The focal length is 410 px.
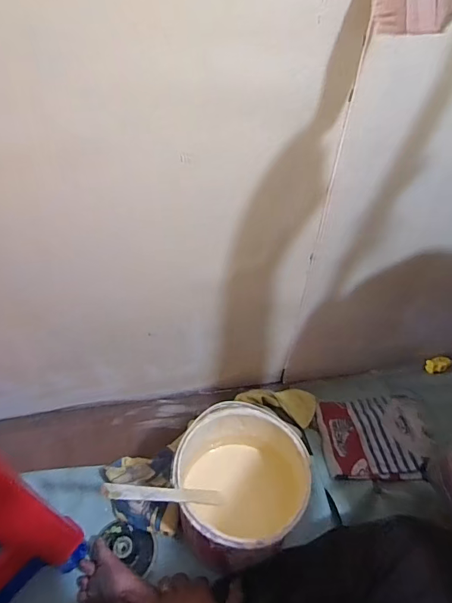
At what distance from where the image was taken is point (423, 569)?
19.69 inches

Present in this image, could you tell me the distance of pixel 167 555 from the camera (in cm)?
62.6

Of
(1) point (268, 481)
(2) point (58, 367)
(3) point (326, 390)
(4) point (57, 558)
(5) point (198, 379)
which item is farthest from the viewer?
(3) point (326, 390)

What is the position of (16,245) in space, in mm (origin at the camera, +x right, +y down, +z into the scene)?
(-267, -71, 529)

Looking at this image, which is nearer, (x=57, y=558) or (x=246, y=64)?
(x=246, y=64)

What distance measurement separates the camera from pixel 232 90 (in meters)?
0.453

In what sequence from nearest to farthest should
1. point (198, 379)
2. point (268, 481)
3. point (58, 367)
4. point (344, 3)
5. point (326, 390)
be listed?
1. point (344, 3)
2. point (268, 481)
3. point (58, 367)
4. point (198, 379)
5. point (326, 390)

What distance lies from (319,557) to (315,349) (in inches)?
16.95

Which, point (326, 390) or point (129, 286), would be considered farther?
point (326, 390)

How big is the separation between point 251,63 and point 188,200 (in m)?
0.170

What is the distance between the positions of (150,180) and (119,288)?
194 millimetres

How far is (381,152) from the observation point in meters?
0.535

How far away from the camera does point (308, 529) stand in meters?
0.663

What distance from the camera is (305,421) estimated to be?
0.801m

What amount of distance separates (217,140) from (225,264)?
0.597 ft

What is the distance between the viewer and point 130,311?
0.668 meters

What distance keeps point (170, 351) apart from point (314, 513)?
0.363 m

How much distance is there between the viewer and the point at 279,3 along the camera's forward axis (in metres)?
0.405

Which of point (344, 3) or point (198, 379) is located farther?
point (198, 379)

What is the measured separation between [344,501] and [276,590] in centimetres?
20.3

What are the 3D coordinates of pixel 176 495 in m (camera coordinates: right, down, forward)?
(-0.059, 0.232, 0.495)

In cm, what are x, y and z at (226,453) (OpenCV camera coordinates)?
(0.0, 24.2, 65.7)

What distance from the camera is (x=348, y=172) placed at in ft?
1.796
